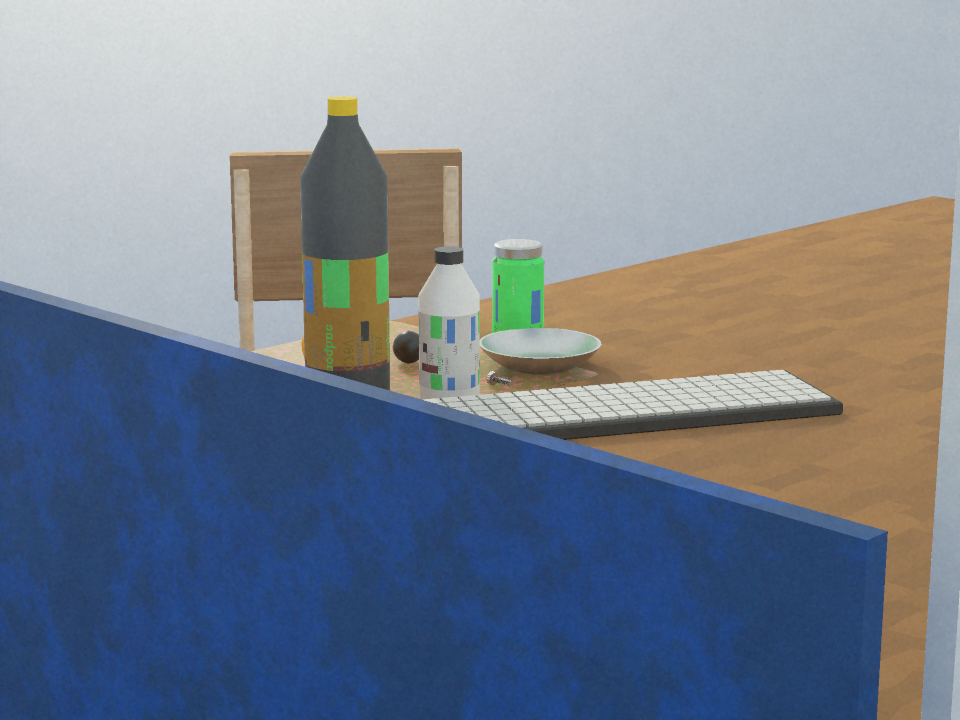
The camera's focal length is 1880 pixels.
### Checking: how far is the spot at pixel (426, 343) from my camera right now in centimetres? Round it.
About 193 cm

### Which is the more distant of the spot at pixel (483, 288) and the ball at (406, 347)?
The spot at pixel (483, 288)

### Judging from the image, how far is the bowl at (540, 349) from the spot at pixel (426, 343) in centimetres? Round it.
About 23 cm

